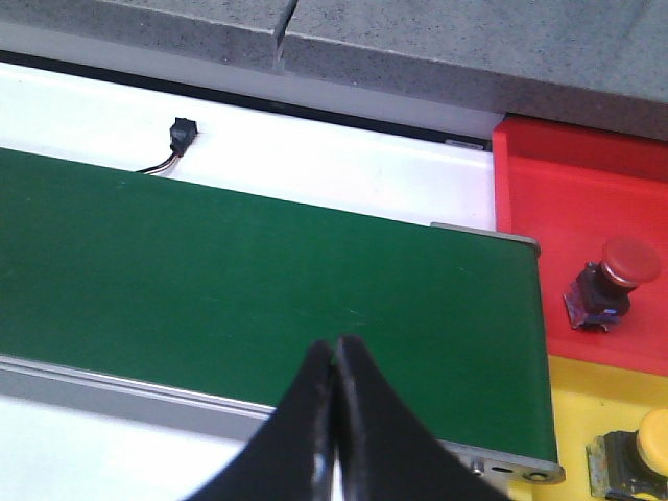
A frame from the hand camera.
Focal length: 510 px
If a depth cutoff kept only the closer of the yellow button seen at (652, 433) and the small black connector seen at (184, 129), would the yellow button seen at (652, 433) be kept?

yes

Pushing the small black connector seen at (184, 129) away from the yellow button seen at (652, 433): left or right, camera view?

left

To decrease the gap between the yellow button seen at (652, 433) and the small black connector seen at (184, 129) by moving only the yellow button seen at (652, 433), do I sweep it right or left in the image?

left

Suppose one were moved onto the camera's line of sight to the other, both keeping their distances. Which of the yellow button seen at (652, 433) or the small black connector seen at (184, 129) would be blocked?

the small black connector

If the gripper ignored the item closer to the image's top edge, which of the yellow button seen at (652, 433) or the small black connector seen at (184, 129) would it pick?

the yellow button

